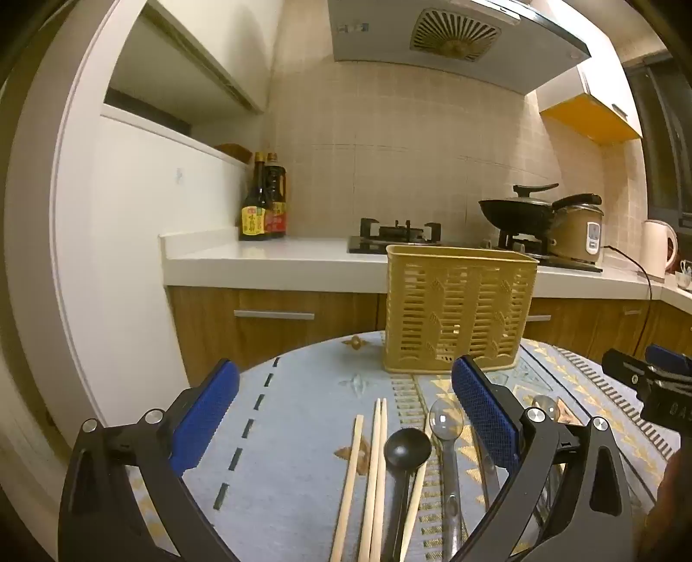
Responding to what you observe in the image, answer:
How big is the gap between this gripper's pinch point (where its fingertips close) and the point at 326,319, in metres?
0.312

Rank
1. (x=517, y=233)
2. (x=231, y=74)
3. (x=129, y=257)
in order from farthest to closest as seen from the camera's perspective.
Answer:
(x=517, y=233) → (x=231, y=74) → (x=129, y=257)

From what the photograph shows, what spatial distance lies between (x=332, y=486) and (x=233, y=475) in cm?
7.8

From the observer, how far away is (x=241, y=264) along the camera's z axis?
409 mm

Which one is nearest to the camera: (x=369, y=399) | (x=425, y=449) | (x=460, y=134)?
(x=425, y=449)

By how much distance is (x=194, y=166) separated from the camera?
0.481 meters

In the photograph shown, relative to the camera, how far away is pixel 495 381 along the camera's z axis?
271 millimetres

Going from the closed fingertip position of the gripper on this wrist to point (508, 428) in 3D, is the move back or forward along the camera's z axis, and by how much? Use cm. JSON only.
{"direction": "back", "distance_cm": 7.1}

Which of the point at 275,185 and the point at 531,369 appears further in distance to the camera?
the point at 275,185

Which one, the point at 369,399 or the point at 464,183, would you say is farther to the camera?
the point at 464,183

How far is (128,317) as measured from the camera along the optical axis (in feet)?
1.048

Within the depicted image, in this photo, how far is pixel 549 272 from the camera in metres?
0.409

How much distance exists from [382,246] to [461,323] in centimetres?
34.8

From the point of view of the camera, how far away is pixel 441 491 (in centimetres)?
14.4

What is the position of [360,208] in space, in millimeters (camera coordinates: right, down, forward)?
(53, -291, 953)

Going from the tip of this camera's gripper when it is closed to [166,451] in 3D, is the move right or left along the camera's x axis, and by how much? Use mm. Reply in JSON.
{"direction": "left", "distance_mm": 50}

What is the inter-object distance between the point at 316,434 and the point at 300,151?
95.4cm

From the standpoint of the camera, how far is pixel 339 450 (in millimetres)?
194

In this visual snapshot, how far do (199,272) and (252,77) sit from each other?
2.447 feet

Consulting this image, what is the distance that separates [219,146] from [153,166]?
44.4 centimetres

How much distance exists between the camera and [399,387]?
280 mm

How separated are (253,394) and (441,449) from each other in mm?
199

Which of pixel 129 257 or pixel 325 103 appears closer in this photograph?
pixel 129 257

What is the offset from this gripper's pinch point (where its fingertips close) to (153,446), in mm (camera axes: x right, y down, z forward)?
(-52, 9, -82)

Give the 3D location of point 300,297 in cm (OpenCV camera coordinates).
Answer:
(-7.3, 1.7, 42.9)

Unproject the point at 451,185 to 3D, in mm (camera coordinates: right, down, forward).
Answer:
(410, -393, 923)

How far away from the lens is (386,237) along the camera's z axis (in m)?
0.690
